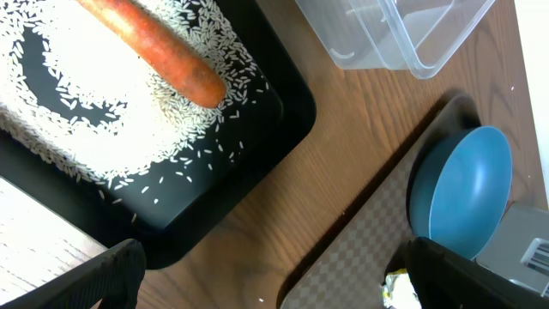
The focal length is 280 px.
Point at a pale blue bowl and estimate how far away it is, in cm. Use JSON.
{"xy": [464, 176], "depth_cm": 43.0}
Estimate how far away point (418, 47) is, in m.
0.239
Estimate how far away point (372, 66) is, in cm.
24.8
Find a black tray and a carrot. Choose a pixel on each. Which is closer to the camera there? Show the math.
Black tray: at (170, 231), depth ≈ 23.0 cm
Carrot: at (180, 65), depth ≈ 18.9 cm
Depths: 18.9 < 23.0
Closer: carrot
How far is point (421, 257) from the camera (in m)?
0.088
